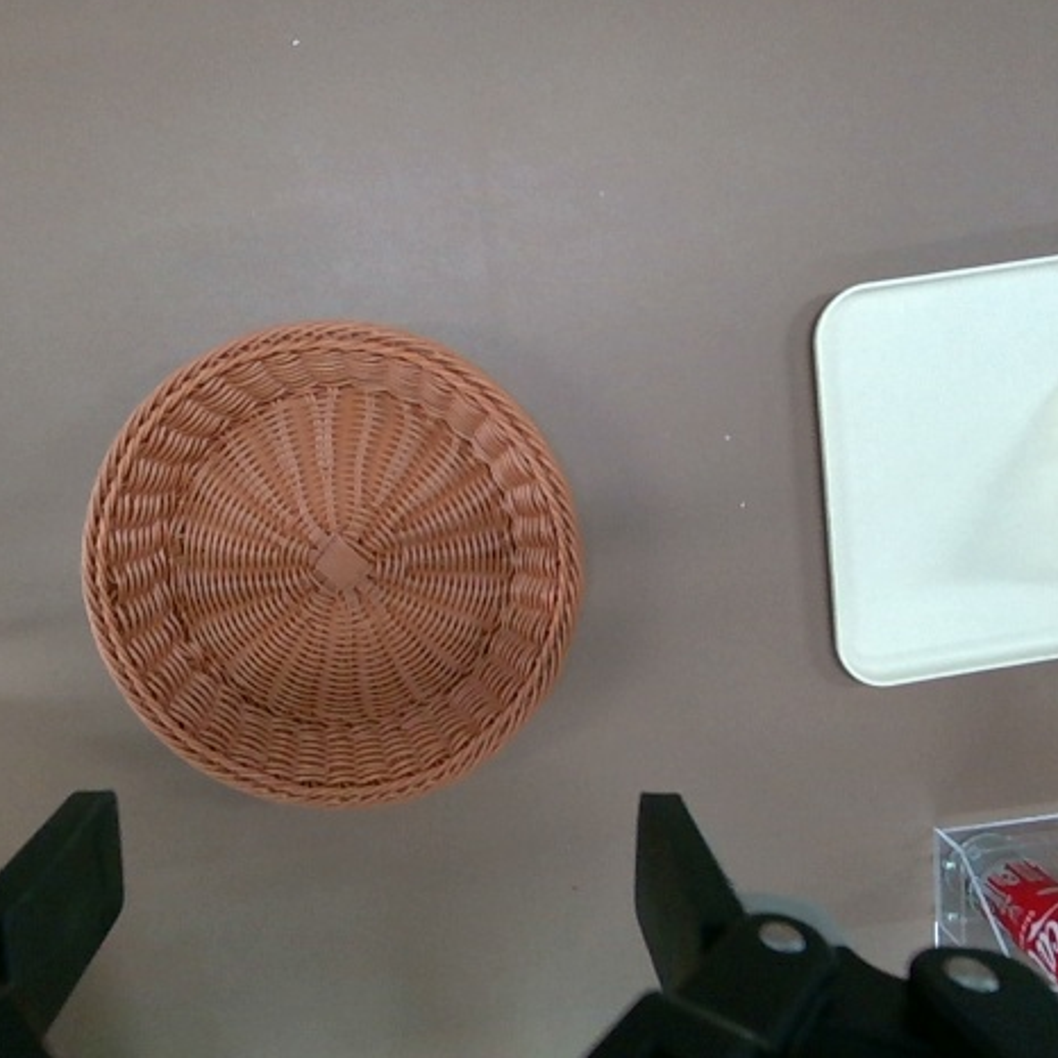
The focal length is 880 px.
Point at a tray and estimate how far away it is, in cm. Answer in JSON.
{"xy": [945, 489], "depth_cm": 57.5}
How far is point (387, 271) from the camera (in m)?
0.54
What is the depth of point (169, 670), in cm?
54.8
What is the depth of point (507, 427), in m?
0.51
